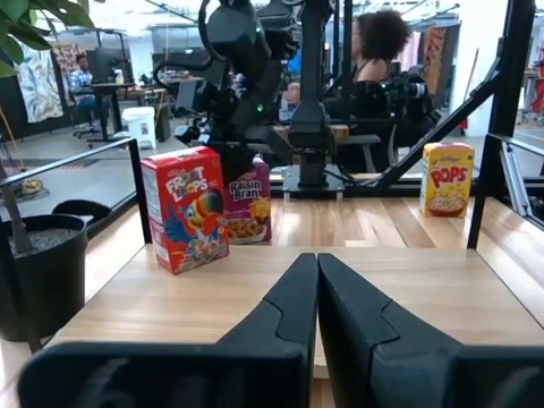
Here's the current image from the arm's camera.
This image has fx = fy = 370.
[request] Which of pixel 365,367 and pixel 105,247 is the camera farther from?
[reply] pixel 105,247
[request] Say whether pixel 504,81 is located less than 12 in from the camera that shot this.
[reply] no
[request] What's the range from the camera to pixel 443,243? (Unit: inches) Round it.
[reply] 21
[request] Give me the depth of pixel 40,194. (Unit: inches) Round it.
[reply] 140
